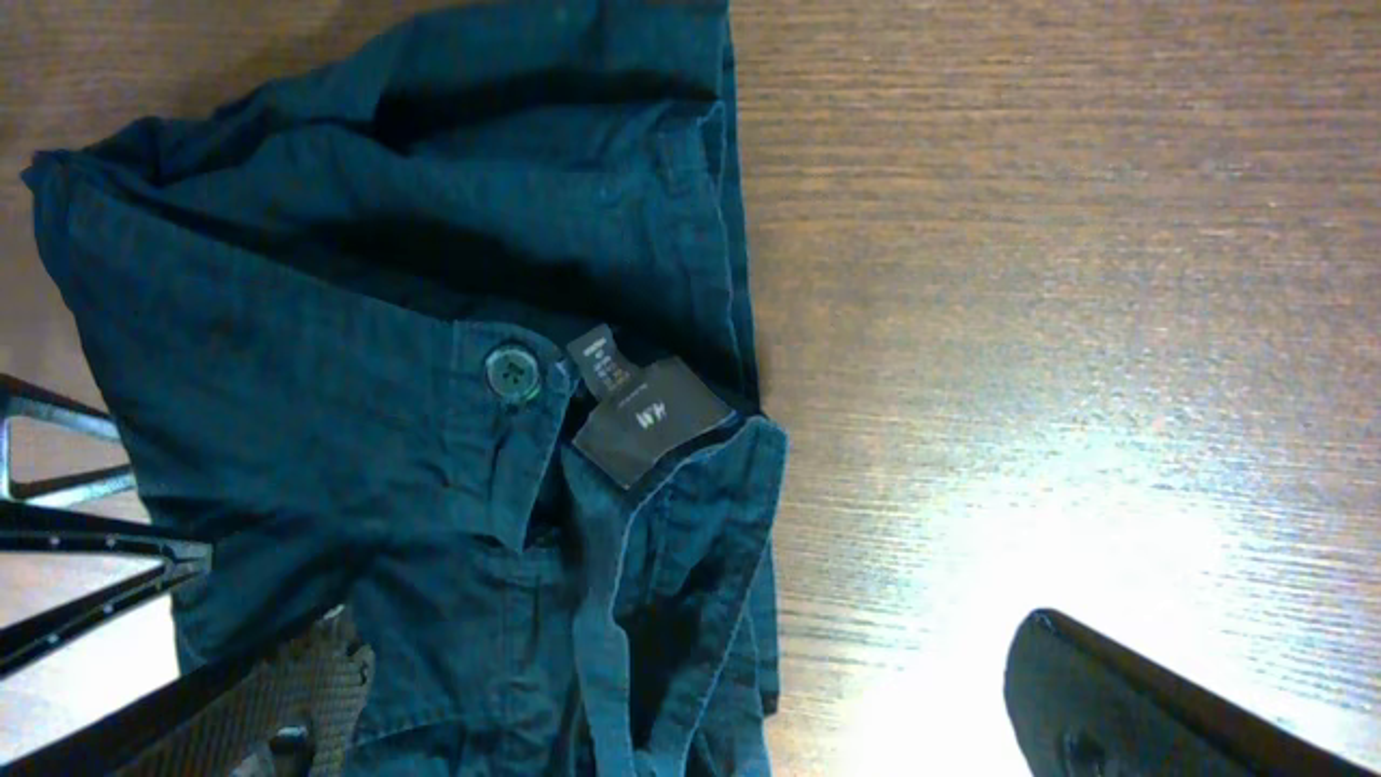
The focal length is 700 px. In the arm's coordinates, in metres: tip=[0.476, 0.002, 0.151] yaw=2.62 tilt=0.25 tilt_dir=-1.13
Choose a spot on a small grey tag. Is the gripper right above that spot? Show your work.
Small grey tag: pixel (663, 411)
Where the gripper would land: (779, 359)
Error right in the picture ~ -0.031 m
Error up in the picture ~ -0.008 m
Picture right, in the arm's axes = (cos(yaw), sin(yaw)) = (cos(2.62), sin(2.62)) = (-0.867, 0.498)
Picture up, in the arm's axes = (-sin(yaw), cos(yaw)) = (-0.498, -0.867)
Move = error right * picture right + error up * picture up = -0.031 * (-0.867, 0.498) + (-0.008) * (-0.498, -0.867) = (0.031, -0.009) m
Goal = tip + move = (0.476, 0.002) + (0.031, -0.009) = (0.507, -0.007) m
Length of the move = sqrt(0.031**2 + (-0.009)**2) = 0.032 m
Lined up (within 0.02 m)? 0.032 >= 0.02, so no
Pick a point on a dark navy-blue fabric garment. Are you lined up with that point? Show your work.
Dark navy-blue fabric garment: pixel (458, 197)
Where the gripper would land: (779, 359)
Error right in the picture ~ -0.109 m
Error up in the picture ~ 0.054 m
Picture right, in the arm's axes = (cos(yaw), sin(yaw)) = (cos(2.62), sin(2.62)) = (-0.867, 0.498)
Picture up, in the arm's axes = (-sin(yaw), cos(yaw)) = (-0.498, -0.867)
Move = error right * picture right + error up * picture up = -0.109 * (-0.867, 0.498) + 0.054 * (-0.498, -0.867) = (0.068, -0.101) m
Goal = tip + move = (0.476, 0.002) + (0.068, -0.101) = (0.544, -0.099) m
Length of the move = sqrt(0.068**2 + (-0.101)**2) = 0.122 m
Lined up (within 0.02 m)? 0.122 >= 0.02, so no
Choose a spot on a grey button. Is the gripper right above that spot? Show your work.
Grey button: pixel (510, 363)
Where the gripper would land: (779, 359)
Error right in the picture ~ -0.079 m
Error up in the picture ~ 0.005 m
Picture right, in the arm's axes = (cos(yaw), sin(yaw)) = (cos(2.62), sin(2.62)) = (-0.867, 0.498)
Picture up, in the arm's axes = (-sin(yaw), cos(yaw)) = (-0.498, -0.867)
Move = error right * picture right + error up * picture up = -0.079 * (-0.867, 0.498) + 0.005 * (-0.498, -0.867) = (0.066, -0.044) m
Goal = tip + move = (0.476, 0.002) + (0.066, -0.044) = (0.542, -0.042) m
Length of the move = sqrt(0.066**2 + (-0.044)**2) = 0.079 m
Lined up (within 0.02 m)? 0.079 >= 0.02, so no
